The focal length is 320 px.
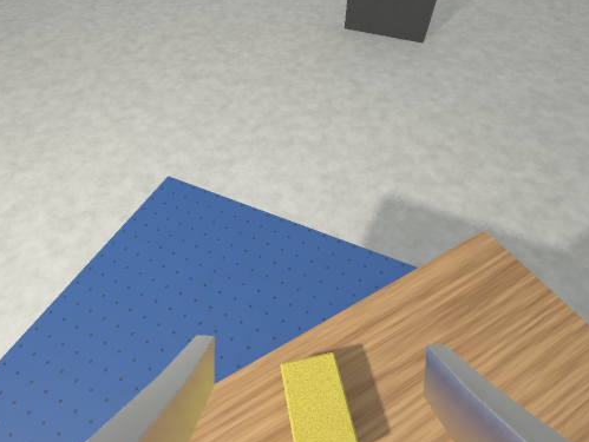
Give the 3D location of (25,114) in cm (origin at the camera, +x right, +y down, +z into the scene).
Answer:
(-146.7, -57.5, 174.3)

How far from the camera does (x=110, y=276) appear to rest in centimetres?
44.0

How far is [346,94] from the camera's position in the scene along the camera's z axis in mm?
1795

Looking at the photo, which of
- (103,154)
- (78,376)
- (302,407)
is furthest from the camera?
(103,154)

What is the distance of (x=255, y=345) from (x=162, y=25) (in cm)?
264.1

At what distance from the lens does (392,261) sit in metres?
0.45

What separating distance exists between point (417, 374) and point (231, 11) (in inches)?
109.02

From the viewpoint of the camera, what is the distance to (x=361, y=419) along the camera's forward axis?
337mm

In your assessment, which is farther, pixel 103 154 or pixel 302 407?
pixel 103 154

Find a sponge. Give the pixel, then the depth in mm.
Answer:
(318, 410), 312 mm

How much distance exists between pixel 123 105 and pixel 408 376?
1954 mm

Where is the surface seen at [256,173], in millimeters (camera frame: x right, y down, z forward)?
(-172, -210, 1457)

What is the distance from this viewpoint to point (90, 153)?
5.097 feet

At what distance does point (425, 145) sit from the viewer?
5.076 ft

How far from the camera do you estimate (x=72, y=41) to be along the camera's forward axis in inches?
87.01

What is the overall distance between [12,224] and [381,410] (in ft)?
5.26

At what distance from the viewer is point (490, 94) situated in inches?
69.71
